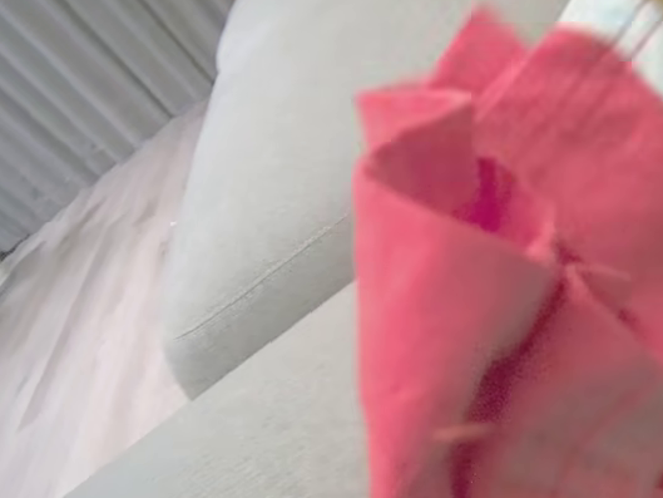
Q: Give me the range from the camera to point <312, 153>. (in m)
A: 0.615 metres
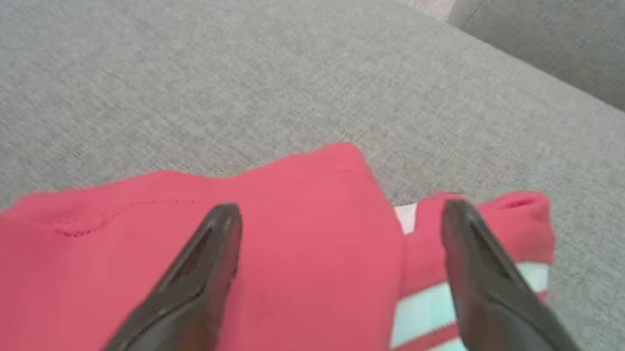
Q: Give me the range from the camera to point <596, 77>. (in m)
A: 0.348 metres
